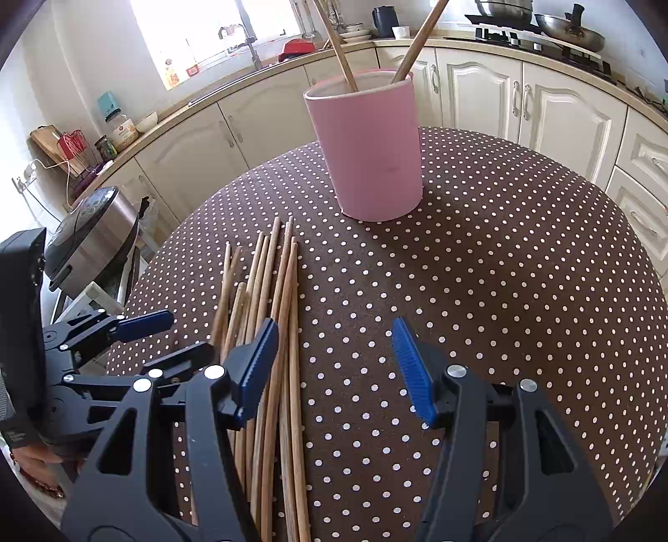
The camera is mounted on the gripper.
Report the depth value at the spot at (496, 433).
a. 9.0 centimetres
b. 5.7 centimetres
a
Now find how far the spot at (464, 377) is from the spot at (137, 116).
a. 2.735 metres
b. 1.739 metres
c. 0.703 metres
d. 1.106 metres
b
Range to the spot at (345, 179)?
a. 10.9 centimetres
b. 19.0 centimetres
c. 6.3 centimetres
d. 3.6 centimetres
b
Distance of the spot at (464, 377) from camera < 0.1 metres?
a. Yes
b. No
a
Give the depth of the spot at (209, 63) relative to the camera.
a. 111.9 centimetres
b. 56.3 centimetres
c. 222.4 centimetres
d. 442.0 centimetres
a
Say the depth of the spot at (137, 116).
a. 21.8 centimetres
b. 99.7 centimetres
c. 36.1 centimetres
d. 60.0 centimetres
b
